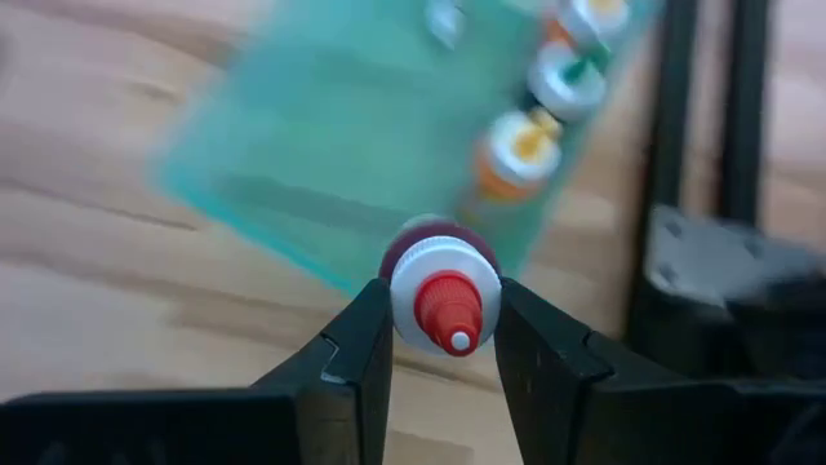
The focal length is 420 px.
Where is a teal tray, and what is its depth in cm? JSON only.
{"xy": [349, 142], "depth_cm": 28.2}
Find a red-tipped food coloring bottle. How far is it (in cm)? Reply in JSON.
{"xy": [443, 301], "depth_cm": 9.1}
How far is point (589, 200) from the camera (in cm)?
29.0
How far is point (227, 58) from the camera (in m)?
0.28
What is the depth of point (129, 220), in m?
0.26
